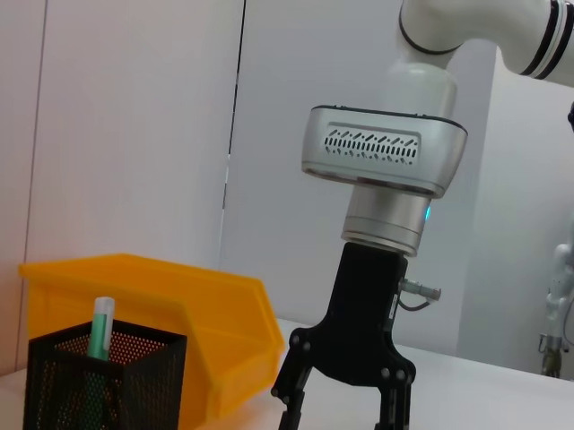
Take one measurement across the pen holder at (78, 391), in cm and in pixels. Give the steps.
Physical size ≈ 9.5 cm
Edge pixels: (28, 375), (183, 375)
Apparent size = 183 - 28 = 155 px
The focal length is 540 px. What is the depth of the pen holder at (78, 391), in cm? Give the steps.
Depth = focal length · physical size / apparent size = 540 · 9.5 / 155 = 33.1 cm
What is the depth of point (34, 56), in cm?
53.7
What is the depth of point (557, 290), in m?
2.164
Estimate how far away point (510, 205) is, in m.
2.339
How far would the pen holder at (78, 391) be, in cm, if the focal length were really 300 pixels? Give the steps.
Depth = focal length · physical size / apparent size = 300 · 9.5 / 155 = 18.4 cm
